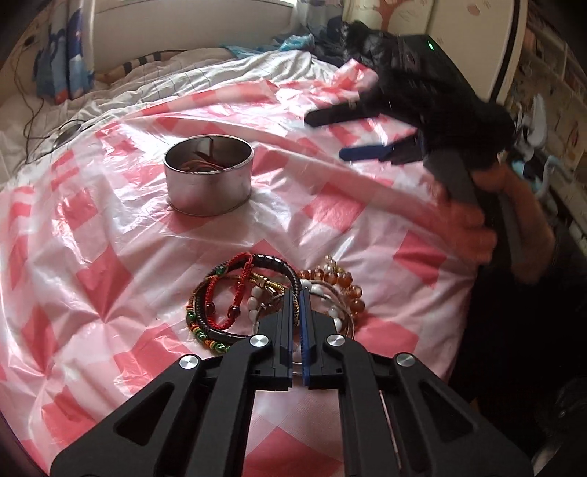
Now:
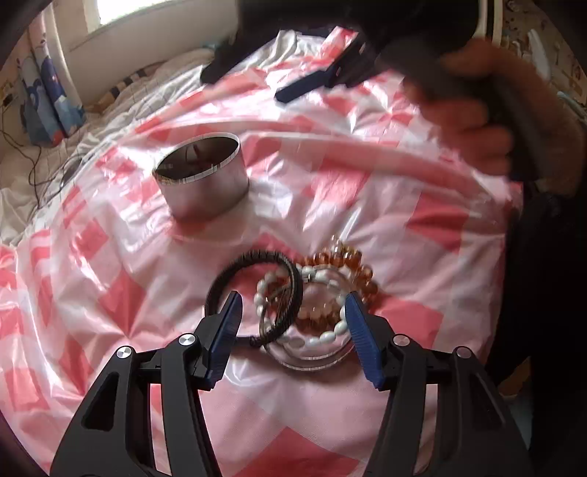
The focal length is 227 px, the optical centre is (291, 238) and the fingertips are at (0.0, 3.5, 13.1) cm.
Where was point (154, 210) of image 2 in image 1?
[151, 196]
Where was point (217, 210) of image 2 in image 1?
[218, 209]
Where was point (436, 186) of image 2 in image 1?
[422, 228]
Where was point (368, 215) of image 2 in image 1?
[360, 243]
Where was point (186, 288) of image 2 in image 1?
[176, 279]
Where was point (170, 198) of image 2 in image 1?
[173, 187]
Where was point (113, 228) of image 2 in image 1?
[105, 203]
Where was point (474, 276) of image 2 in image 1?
[446, 309]
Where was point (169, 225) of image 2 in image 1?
[165, 214]
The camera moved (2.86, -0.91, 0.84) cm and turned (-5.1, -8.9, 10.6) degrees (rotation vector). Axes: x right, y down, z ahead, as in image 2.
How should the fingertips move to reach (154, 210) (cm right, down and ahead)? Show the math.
In image 1: (151, 196)
Lens distortion: significant, but it mostly cancels in the depth
Without the rotation = (151, 196) rotated by (5.1, 8.9, -10.6) degrees = (187, 201)
Shift in x = 187 - 154 = 33 px
Pixels from centre = 187 - 291 = -104 px
Depth = (focal length · move right - pixels from centre · move ahead) / shift = (227 · 2.86 - (-104) · 0.84) / 33 = (649.22 - (-87.36)) / 33 = 736.58 / 33 = 22.3 cm
Right of the camera ≈ -15.6 cm
Down from the camera ≈ -3.2 cm
Offset = (right, down, depth) - fingertips = (-15.6, -3.2, 22.3) - (0.0, 3.5, 13.1) = (-15.6, -6.7, 9.2) cm
Between the fingers? no
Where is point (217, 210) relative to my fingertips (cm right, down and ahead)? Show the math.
In image 1: (218, 209)
Lens distortion: small
Without the rotation = (218, 209) rotated by (5.1, 8.9, -10.6) degrees = (249, 200)
Shift in x = 249 - 217 = 32 px
Pixels from centre = 249 - 291 = -42 px
Depth = (focal length · move right - pixels from centre · move ahead) / shift = (227 · 2.86 - (-42) · 0.84) / 32 = (649.22 - (-35.28)) / 32 = 684.5 / 32 = 21.4 cm
Right of the camera ≈ -7.4 cm
Down from the camera ≈ -2.8 cm
Offset = (right, down, depth) - fingertips = (-7.4, -2.8, 21.4) - (0.0, 3.5, 13.1) = (-7.4, -6.3, 8.3) cm
Between the fingers? no
